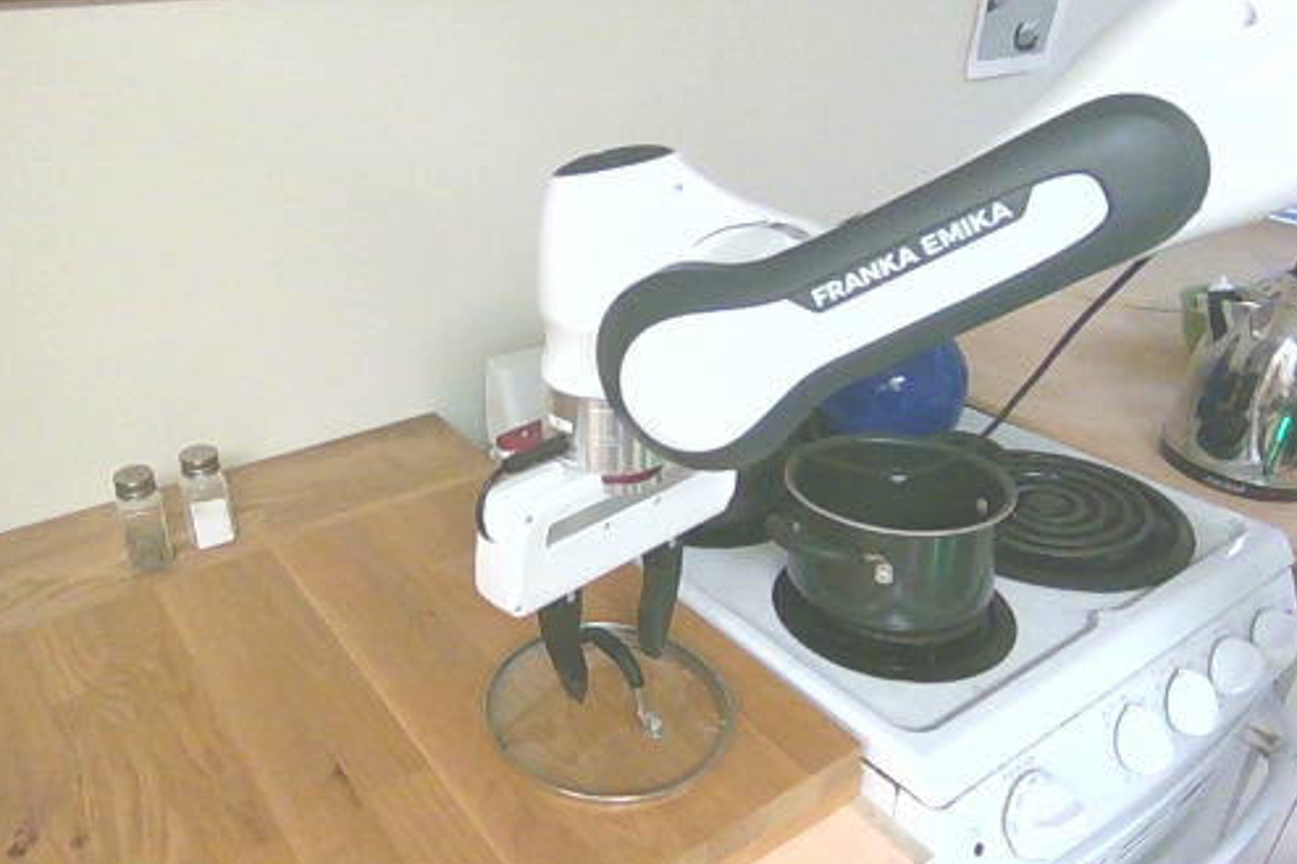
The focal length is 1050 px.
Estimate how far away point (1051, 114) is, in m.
0.406
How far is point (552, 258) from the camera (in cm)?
57.5
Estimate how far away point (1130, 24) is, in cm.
41.9
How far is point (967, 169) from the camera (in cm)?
41.2
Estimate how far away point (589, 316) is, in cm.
57.0
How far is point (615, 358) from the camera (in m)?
0.485
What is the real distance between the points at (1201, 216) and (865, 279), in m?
0.123
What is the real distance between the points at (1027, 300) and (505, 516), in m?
0.292
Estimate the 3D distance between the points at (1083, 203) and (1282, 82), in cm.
7.9
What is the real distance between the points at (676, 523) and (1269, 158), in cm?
37.9
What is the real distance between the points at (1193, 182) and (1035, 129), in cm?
5.7
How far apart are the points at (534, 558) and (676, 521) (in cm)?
12.1
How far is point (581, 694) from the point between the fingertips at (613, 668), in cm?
4.2
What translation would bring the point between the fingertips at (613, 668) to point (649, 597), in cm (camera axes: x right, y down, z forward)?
2.6, -4.7, 0.6
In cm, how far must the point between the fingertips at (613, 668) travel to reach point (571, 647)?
6.8
